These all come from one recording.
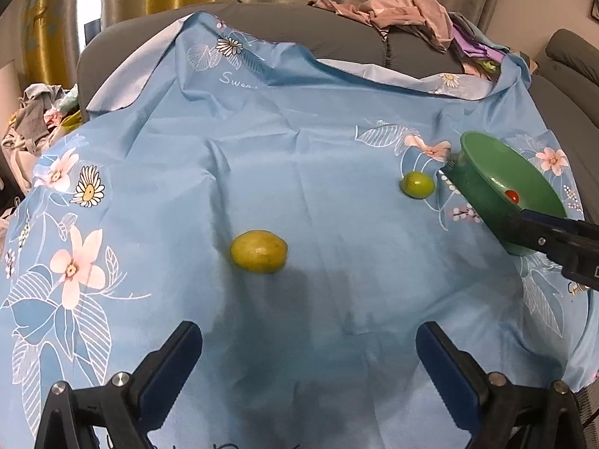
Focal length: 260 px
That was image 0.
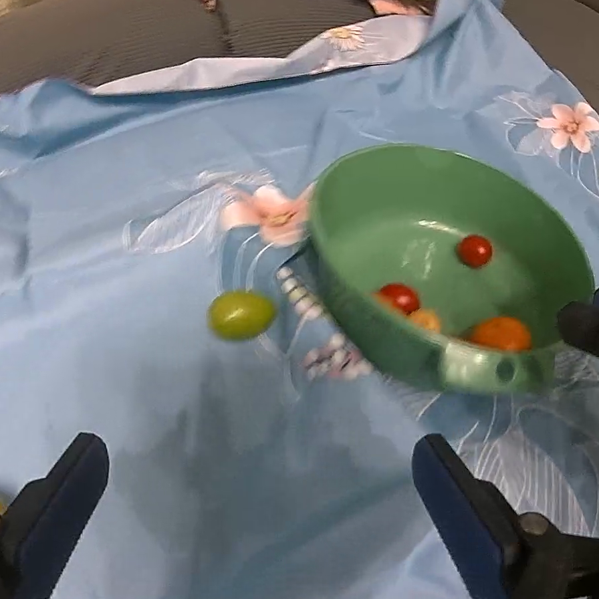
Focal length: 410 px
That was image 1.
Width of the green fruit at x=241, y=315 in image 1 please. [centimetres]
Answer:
The physical width of the green fruit at x=241, y=315 in image 1 comes out to 4.5 centimeters.
